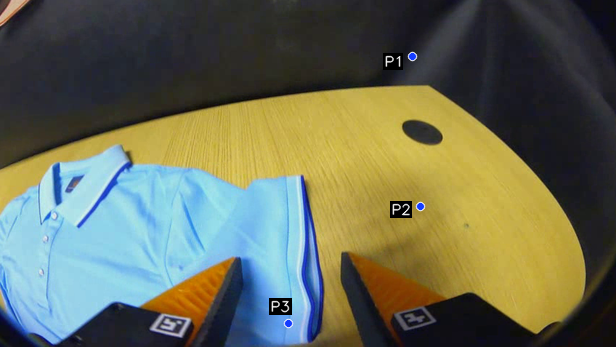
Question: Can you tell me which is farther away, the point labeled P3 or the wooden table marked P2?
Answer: The wooden table marked P2

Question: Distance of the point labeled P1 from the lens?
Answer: About 14.3 inches

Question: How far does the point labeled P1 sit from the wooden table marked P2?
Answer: About 13.8 inches

